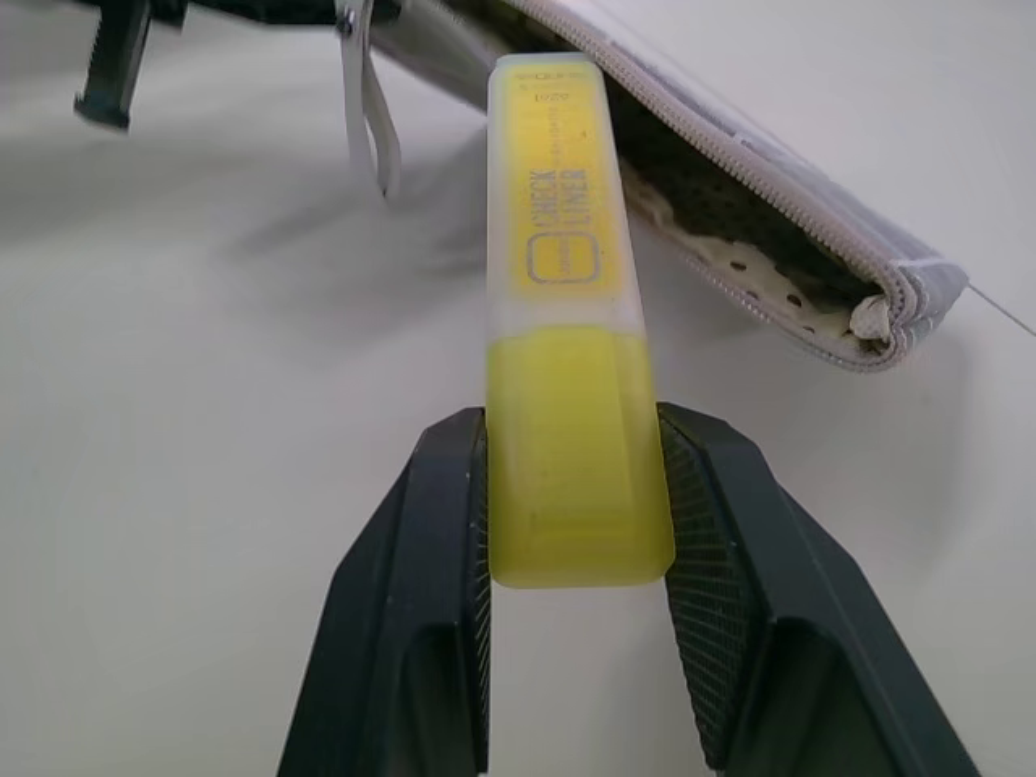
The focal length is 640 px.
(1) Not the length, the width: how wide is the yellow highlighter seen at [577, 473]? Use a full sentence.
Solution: The real width of the yellow highlighter seen at [577, 473] is roughly 2.4 cm.
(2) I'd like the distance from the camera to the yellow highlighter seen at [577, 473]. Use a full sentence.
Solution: As far as I can tell, the yellow highlighter seen at [577, 473] is 8.4 cm from the camera.
